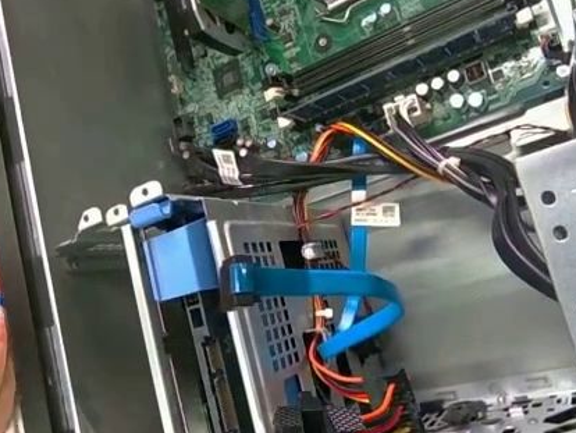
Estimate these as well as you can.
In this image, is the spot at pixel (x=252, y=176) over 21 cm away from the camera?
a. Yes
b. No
a
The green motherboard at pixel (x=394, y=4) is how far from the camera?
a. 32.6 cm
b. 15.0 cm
a
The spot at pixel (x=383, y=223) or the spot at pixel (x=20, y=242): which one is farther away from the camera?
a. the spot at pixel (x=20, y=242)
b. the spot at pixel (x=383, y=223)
b
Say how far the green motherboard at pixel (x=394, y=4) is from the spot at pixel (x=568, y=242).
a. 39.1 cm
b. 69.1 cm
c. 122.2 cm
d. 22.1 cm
d
